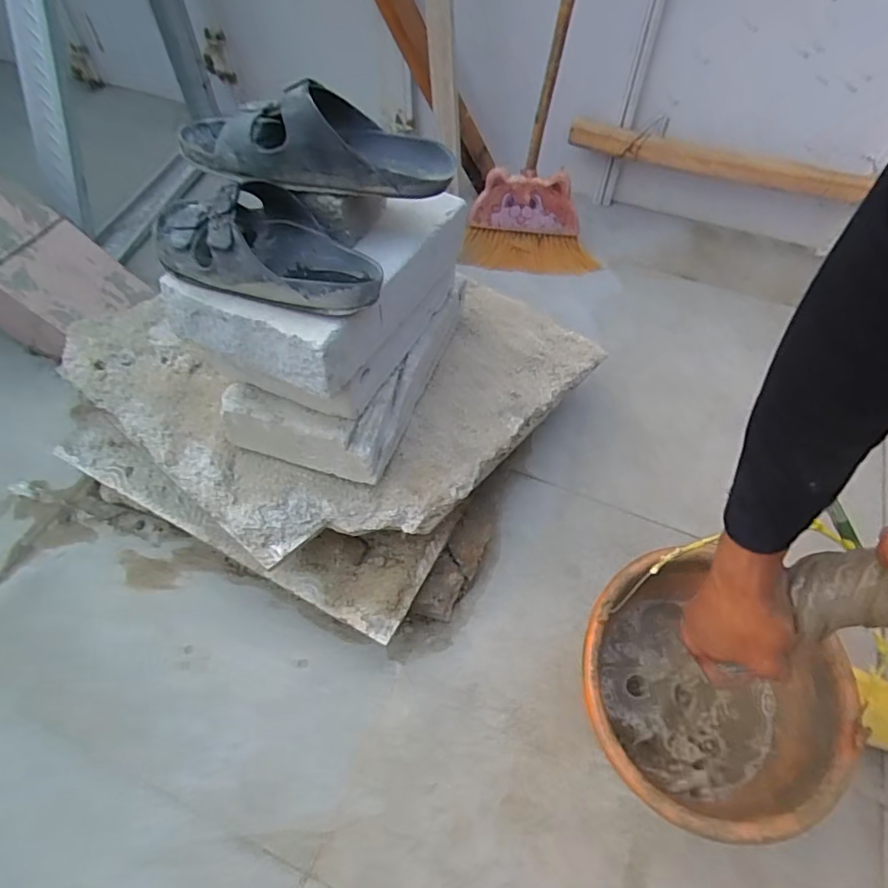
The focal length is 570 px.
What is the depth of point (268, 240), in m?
0.498
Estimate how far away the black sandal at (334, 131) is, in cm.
53.6
